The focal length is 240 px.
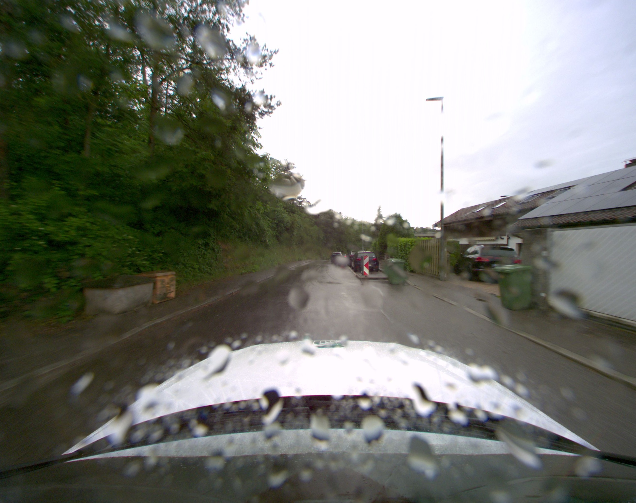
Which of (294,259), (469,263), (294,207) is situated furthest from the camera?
(294,207)

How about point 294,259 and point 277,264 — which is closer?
point 277,264

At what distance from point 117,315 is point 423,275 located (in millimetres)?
11862

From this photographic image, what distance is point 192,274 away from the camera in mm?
10074

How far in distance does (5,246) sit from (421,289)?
11624mm

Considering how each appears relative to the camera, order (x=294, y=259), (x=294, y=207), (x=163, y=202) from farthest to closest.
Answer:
1. (x=294, y=207)
2. (x=294, y=259)
3. (x=163, y=202)

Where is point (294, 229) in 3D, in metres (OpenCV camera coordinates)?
(-3.81, -2.72, 31.81)

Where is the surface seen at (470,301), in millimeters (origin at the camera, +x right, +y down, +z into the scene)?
(4112, 1404, 6593)

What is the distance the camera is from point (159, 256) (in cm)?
795

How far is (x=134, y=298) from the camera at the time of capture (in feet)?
18.9

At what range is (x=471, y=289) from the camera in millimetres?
8262

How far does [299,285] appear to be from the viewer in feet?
34.7

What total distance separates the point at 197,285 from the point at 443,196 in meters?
11.1

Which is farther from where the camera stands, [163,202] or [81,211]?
[163,202]

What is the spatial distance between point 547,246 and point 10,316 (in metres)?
11.8

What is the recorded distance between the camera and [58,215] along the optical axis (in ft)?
17.5

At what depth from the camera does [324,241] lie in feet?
234

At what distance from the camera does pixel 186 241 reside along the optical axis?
9.60 m

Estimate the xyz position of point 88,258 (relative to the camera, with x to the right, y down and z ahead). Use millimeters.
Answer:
(-5820, 197, 5929)

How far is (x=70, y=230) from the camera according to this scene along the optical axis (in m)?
5.29

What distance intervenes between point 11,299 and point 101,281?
5.54 ft

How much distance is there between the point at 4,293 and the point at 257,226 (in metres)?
14.2

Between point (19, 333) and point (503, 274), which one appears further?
point (503, 274)
